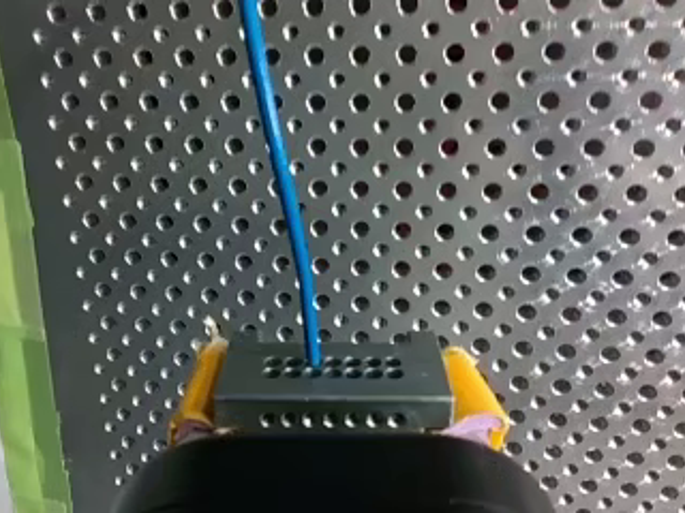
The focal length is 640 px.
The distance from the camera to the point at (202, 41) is 11 inches.
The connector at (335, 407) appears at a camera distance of 4 inches.
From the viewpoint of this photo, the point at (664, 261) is 12 inches away.
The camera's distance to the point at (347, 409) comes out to 4 inches.
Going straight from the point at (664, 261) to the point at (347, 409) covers 9 inches.
